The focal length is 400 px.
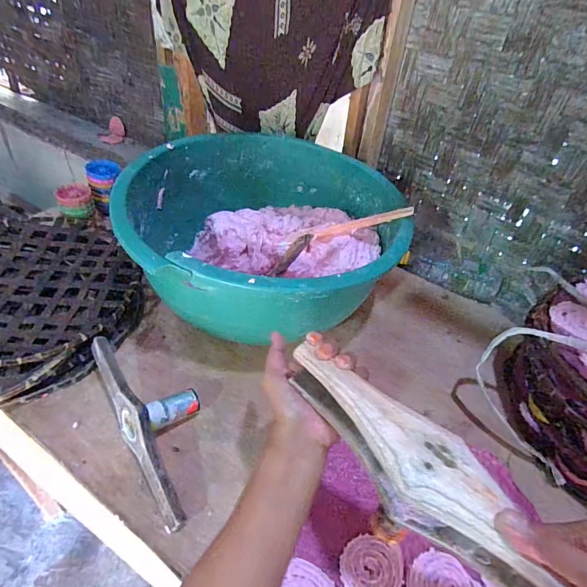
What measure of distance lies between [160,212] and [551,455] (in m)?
0.703

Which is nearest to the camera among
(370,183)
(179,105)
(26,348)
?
(26,348)

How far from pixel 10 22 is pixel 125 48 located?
615 mm

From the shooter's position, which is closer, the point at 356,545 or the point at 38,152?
the point at 356,545

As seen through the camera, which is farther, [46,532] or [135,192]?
[46,532]

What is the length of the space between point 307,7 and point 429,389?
682 mm

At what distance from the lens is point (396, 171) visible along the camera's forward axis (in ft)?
3.023

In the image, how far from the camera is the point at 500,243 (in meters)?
0.871

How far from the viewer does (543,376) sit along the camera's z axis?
1.800 feet

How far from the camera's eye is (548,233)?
0.808 m

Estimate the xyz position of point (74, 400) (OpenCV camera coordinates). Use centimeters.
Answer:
(-29.5, 14.4, 54.2)

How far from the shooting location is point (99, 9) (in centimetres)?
116.7

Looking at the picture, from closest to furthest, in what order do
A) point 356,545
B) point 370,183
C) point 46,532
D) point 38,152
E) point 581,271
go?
point 356,545, point 370,183, point 581,271, point 46,532, point 38,152

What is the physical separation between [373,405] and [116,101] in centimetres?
139.0

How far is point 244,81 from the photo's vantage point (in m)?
0.853

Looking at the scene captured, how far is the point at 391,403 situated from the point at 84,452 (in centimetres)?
39.1

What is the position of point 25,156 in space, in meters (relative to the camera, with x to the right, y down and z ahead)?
(-1.062, -0.541, 1.590)

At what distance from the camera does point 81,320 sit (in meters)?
0.593

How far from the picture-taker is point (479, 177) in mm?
836

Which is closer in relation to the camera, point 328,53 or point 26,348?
point 26,348

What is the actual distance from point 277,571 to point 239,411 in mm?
251

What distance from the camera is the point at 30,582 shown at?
44.72 inches

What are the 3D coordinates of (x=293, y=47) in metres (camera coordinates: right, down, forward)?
(0.000, -0.462, 0.756)
